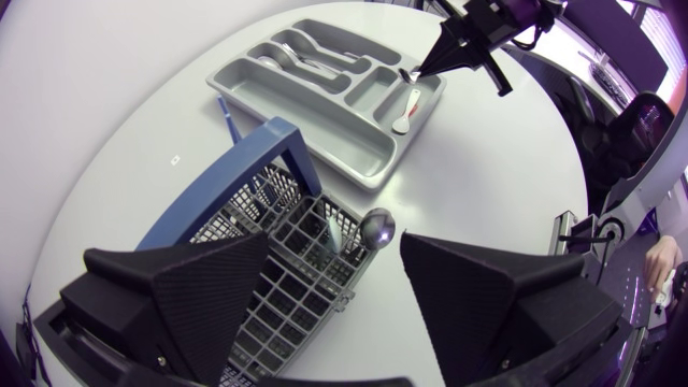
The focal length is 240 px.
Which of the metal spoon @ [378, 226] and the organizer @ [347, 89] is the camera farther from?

the organizer

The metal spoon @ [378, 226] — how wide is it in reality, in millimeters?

approx. 24mm

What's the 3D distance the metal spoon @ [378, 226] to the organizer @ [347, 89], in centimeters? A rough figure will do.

approx. 26cm

